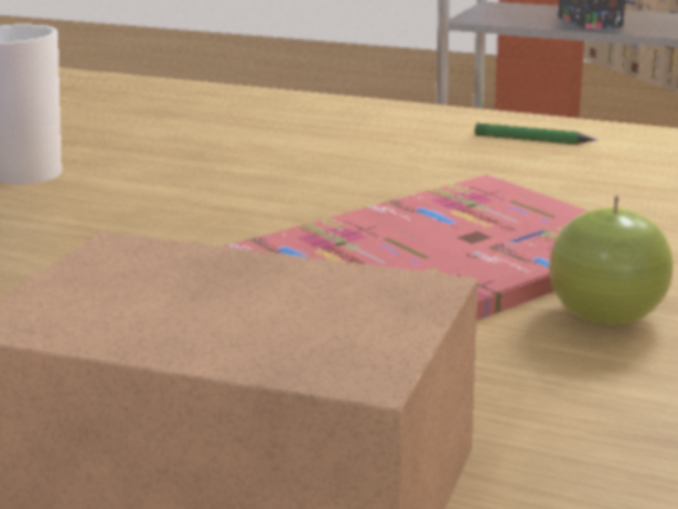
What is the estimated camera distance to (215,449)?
0.385 metres

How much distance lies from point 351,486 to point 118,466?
0.094 m

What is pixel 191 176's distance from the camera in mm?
849

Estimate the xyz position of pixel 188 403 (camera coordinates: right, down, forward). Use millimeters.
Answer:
(-54, 53, 381)

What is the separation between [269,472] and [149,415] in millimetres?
49

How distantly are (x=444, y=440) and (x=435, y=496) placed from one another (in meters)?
0.022

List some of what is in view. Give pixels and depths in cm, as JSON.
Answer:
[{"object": "marker", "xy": [532, 133], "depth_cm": 91.2}, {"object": "cup", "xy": [17, 98], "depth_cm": 80.6}]

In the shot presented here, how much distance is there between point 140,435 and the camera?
0.395 m

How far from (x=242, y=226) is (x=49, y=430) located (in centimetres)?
34.9

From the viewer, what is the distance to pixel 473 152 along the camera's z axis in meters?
0.893

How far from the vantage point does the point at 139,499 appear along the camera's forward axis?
40.7cm

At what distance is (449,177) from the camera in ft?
2.736

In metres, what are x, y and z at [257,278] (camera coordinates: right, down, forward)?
(-0.034, 0.010, 0.452)

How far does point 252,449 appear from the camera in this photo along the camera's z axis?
37.9 cm

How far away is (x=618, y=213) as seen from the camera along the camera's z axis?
1.898 feet
